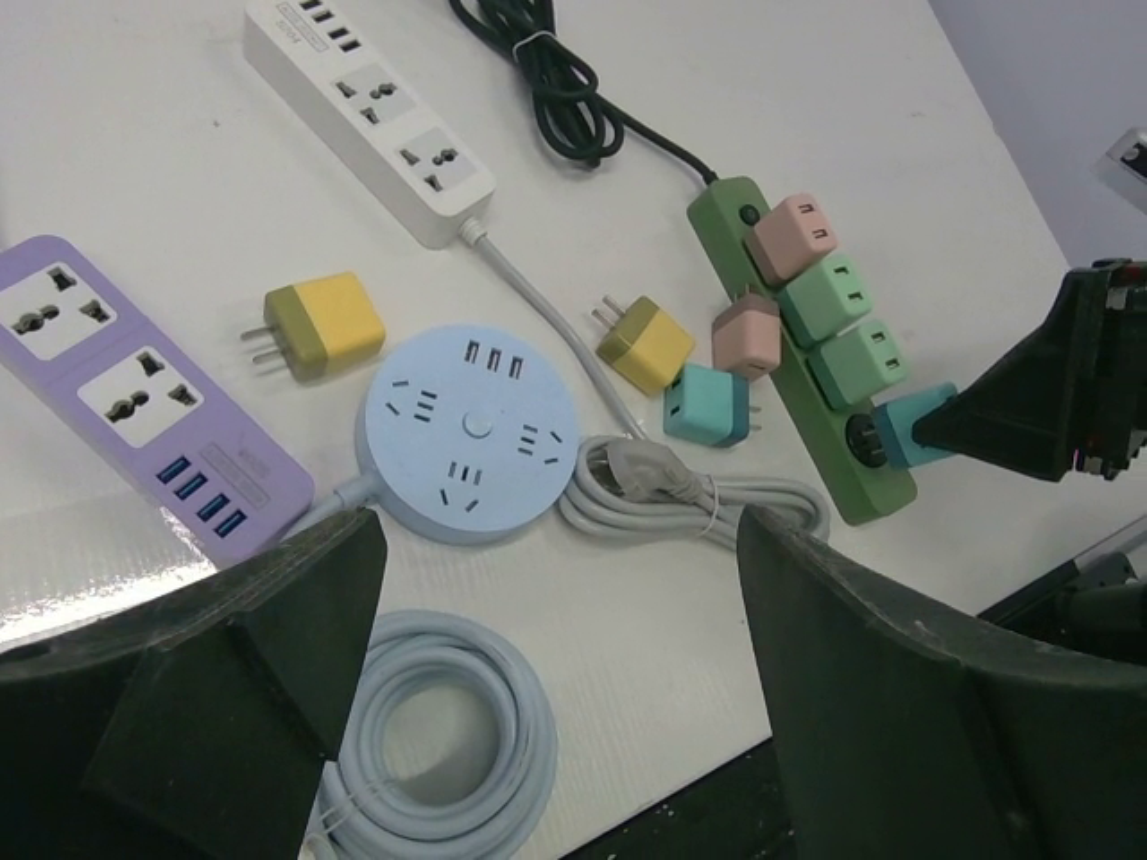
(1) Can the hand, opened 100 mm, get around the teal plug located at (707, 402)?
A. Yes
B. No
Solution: A
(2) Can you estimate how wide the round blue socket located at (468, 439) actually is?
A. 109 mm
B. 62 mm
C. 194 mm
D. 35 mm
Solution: A
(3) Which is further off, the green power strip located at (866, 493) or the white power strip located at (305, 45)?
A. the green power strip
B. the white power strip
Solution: A
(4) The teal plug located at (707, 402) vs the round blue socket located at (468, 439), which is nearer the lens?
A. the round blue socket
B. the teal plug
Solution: A
